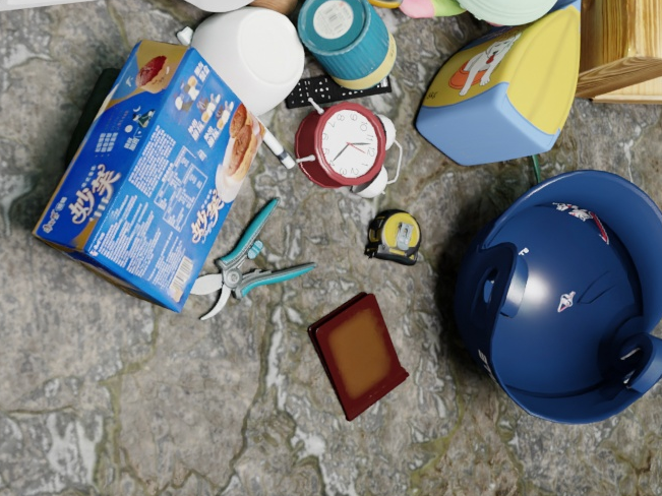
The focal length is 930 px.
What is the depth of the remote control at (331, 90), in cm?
105.0
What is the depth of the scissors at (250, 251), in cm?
97.0
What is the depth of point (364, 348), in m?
1.02
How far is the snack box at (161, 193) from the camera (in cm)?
86.1
